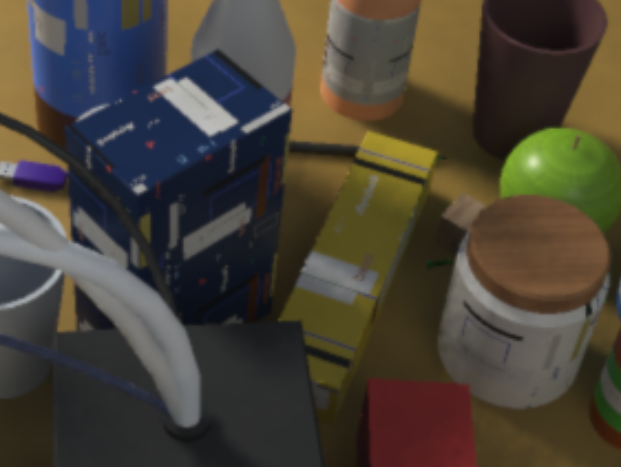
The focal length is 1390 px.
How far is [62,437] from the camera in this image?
2.104ft

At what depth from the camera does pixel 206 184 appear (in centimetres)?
70.5

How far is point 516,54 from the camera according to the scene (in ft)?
2.853

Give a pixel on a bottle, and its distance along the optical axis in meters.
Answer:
(374, 16), 0.894 meters

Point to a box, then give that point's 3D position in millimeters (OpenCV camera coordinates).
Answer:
[186,189], at (-62, -22, 694)

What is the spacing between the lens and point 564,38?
0.932 metres

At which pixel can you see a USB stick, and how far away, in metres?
(32, 175), 0.889 metres

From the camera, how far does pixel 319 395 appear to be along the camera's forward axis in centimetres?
77.8

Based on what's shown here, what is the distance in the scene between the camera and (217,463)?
0.640 meters

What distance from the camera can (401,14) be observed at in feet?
2.945

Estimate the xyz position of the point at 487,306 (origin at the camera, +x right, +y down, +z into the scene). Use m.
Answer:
(0.095, 0.039, 0.756)

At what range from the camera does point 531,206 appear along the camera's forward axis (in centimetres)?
78.1
